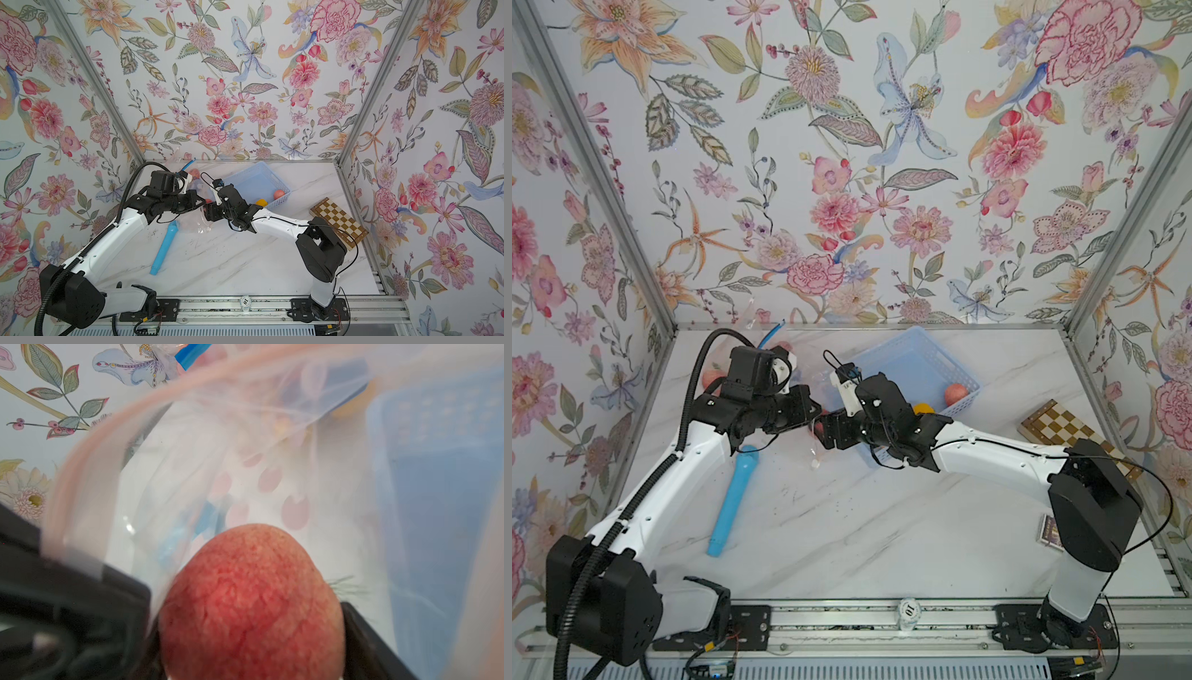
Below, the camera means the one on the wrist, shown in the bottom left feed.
Q1. To aim at the round red-pink peach located at (253, 610), must I shift up or down in what my camera sees? Use a full sentence.
A1. To be aimed dead at the round red-pink peach located at (253, 610), I should move in my camera view up.

